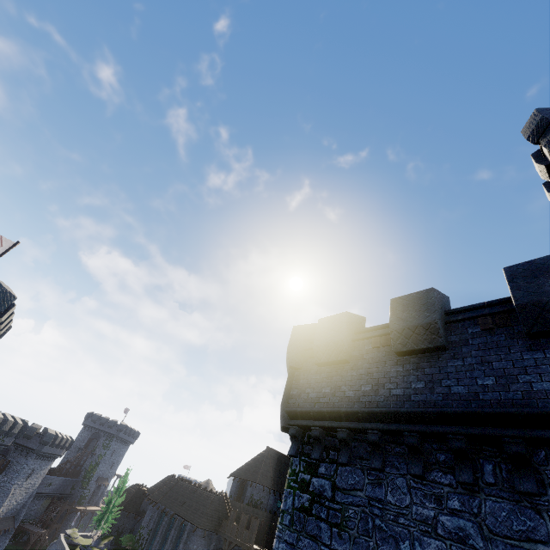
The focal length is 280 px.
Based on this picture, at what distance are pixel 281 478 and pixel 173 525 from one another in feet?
56.8

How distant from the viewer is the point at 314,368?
10.2 meters

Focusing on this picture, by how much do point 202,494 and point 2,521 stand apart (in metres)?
35.0

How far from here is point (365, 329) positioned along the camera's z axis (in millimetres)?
9602

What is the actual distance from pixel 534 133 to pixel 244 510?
160ft

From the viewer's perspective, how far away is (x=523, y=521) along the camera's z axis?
4910mm

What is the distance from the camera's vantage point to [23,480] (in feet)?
149

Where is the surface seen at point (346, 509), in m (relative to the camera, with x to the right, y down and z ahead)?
(1.83, 5.97, 7.02)

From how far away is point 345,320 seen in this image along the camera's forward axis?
984 centimetres

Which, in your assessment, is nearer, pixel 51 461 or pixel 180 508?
pixel 180 508

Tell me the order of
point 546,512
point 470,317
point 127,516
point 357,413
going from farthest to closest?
point 127,516 → point 357,413 → point 470,317 → point 546,512

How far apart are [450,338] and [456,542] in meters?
4.19

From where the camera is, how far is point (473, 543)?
516 centimetres

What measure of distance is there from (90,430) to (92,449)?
4.95 metres

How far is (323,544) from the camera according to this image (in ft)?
22.6

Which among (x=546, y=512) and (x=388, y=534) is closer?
(x=546, y=512)

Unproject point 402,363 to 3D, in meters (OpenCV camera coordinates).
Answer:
(3.64, 2.51, 7.85)

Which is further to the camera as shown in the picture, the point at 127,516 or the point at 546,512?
the point at 127,516

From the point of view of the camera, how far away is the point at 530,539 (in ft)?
15.5

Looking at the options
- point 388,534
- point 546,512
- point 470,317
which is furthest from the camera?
point 470,317

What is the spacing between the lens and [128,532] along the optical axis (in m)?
45.4

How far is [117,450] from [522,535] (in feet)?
303

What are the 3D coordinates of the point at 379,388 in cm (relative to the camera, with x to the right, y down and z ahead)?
(299, 326, 787)
